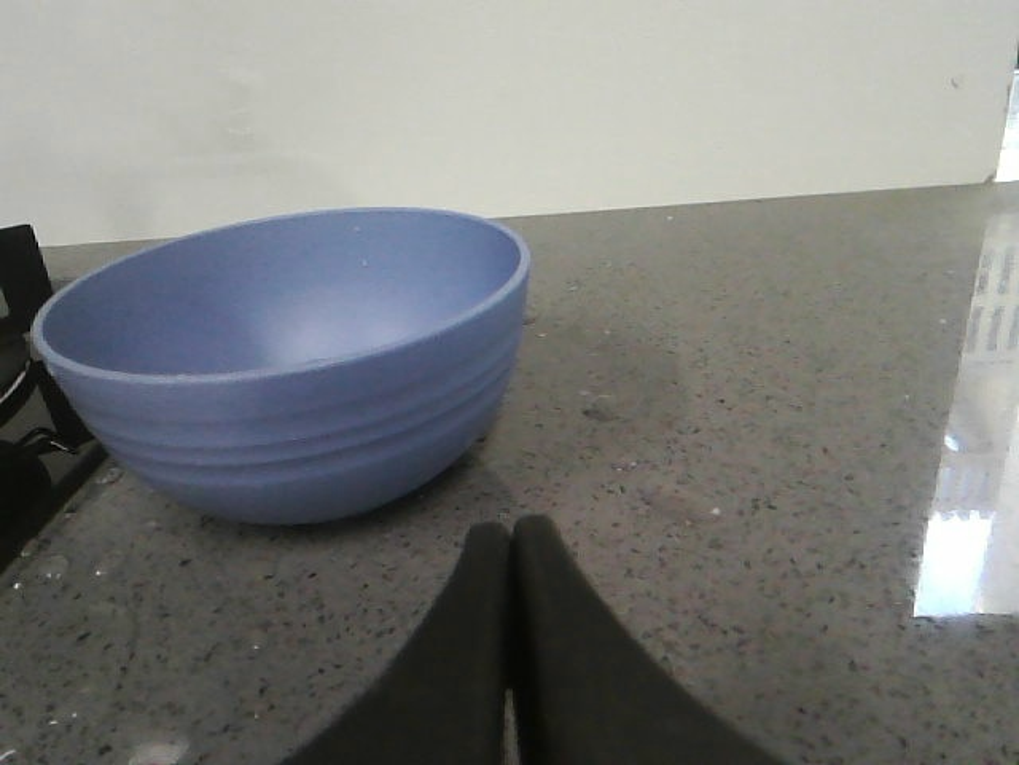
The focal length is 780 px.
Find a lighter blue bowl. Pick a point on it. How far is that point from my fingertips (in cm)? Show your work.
Where the fingertips would meet: at (520, 577), depth ≈ 11.7 cm
Lighter blue bowl: at (284, 370), depth ≈ 18.3 cm
Ahead = object depth - fingertip depth = 18.3 - 11.7 = 6.6 cm
Right of the fingertips ≈ -5.5 cm
Down from the fingertips ≈ -3.1 cm
Distance = √(ahead² + right² + down²) = √(6.6² + (-5.5)² + (-3.1)²) = 9.1 cm
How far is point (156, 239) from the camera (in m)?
0.575
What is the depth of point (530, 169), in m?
0.555
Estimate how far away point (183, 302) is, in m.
0.291
